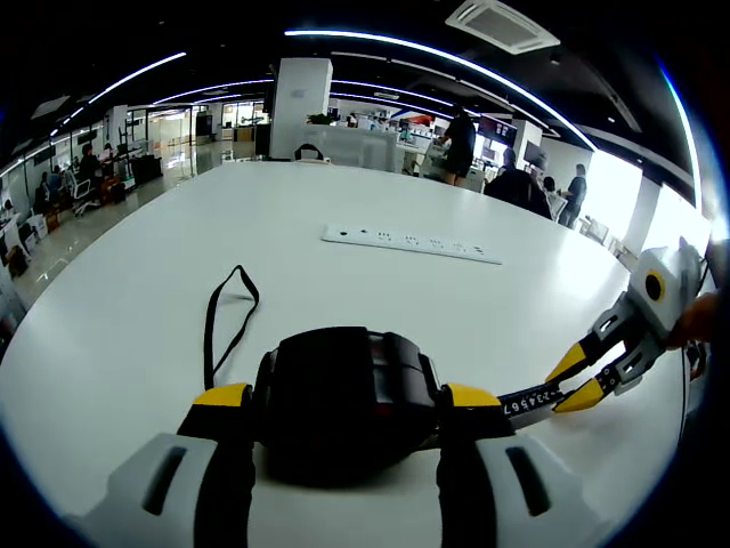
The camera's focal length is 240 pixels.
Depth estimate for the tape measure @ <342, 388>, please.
About 7.3 centimetres.
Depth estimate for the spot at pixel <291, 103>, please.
About 393.0 centimetres.
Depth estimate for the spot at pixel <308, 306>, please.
About 21.7 centimetres.
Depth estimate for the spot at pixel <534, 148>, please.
About 271.5 centimetres.
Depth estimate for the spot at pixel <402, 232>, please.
About 38.3 centimetres.
